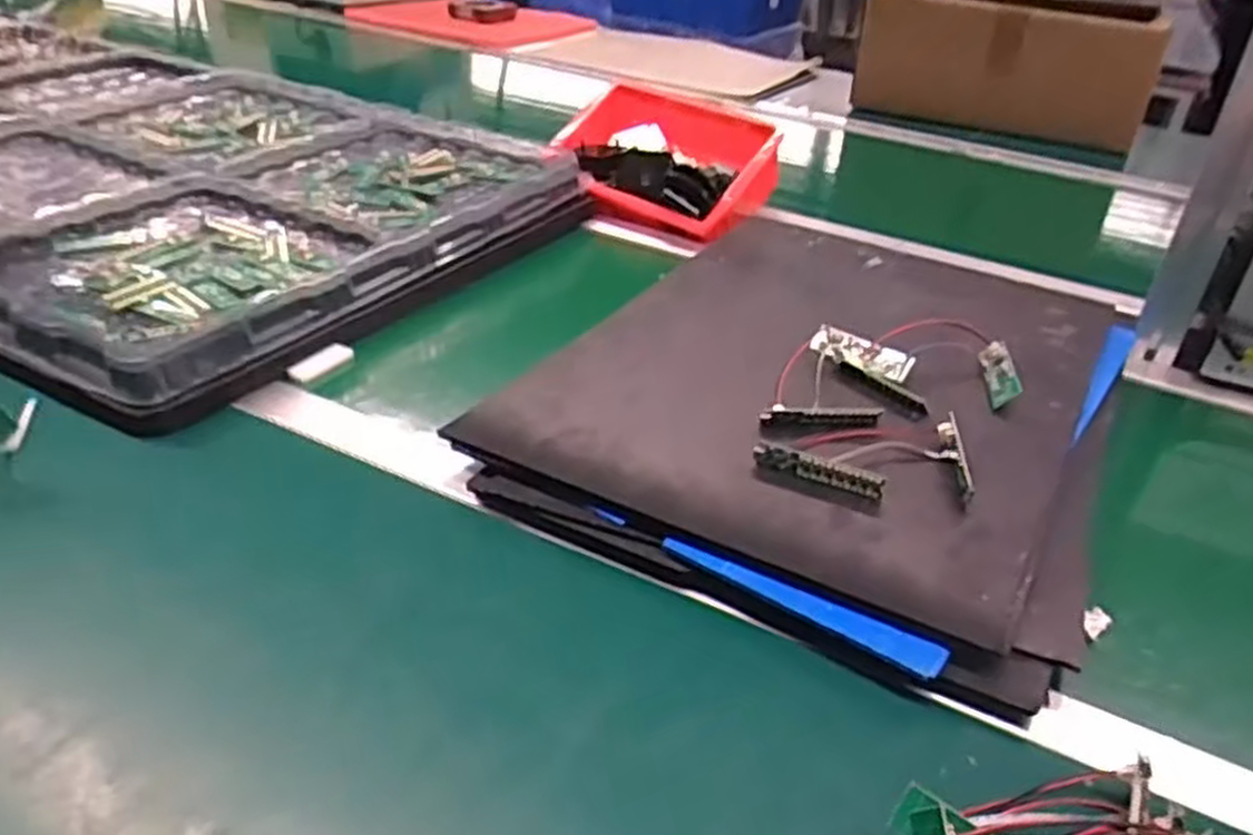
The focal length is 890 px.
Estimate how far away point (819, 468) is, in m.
0.548
